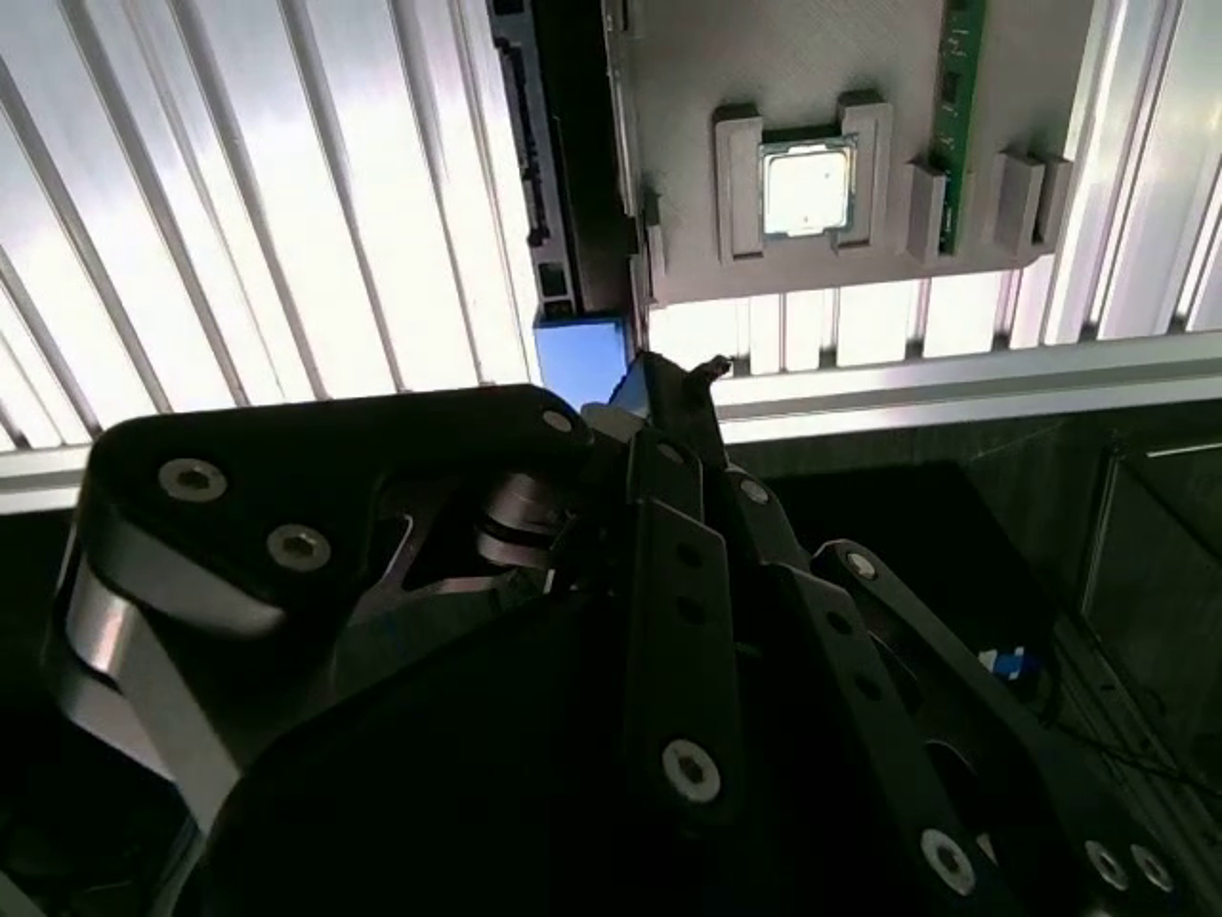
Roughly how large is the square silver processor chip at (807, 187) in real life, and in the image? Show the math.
Actual size ≈ 3.4 cm
Edge pixels: (806, 141), (809, 233)
Size in pixels = √((809 − 806)² + (233 − 141)²) = 92 px
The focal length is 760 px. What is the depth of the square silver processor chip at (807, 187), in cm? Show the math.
Depth = focal length × actual size / size in pixels = 760 × 3.4 / 92 = 28.1 cm
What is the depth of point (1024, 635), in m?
1.031
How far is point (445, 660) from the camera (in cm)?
7.3
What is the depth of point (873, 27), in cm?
27.0
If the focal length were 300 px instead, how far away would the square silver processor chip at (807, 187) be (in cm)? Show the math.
Depth = focal length × actual size / size in pixels = 300 × 3.4 / 92 = 11.1 cm
